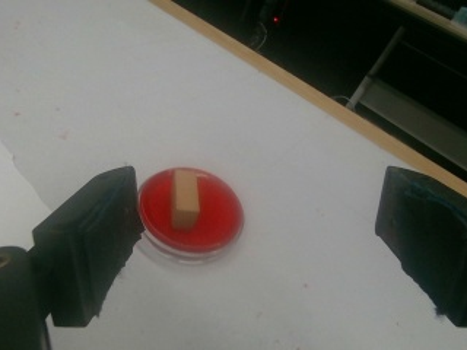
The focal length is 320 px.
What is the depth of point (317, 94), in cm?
51.9
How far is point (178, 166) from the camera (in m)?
0.28
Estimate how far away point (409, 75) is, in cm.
146.3
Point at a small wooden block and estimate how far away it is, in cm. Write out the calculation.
Position in the image: (184, 199)
Edges: (186, 169), (186, 229)
Size in pixels = 229 - 169 = 60 px
Real size: about 4.1 cm
Distance = focal length * real size / size in pixels = 320 * 4.1 / 60 = 21.9 cm
